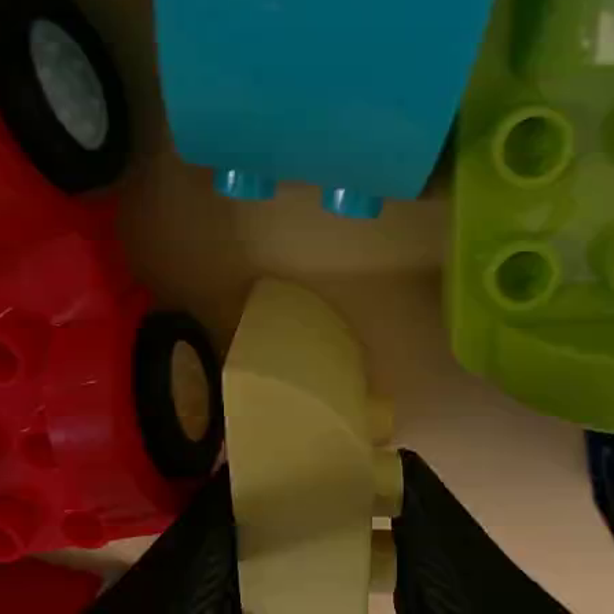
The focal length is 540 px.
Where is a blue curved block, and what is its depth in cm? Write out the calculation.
Pixel: (320, 65)
Endpoints: (161, 86), (463, 86)
Apparent size = 463 - 161 = 302 px
Physical size ≈ 3.2 cm
Distance = focal length * physical size / apparent size = 540 * 3.2 / 302 = 5.7 cm
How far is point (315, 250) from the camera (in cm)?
9.3
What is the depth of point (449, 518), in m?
0.070
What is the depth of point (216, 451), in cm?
8.9
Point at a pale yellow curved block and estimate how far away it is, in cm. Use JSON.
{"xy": [300, 492], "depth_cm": 7.4}
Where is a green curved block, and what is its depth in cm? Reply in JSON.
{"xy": [526, 345], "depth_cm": 7.0}
